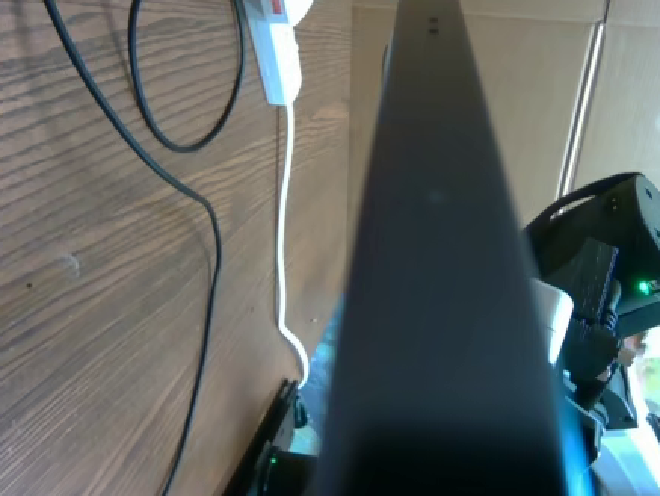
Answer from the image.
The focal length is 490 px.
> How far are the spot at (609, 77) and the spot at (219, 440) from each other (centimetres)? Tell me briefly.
~85cm
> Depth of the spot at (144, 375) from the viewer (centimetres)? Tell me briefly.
39cm from the camera.
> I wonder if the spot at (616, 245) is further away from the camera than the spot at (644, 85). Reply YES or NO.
NO.
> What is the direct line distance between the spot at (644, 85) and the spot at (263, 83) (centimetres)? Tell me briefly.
Just about 69cm.
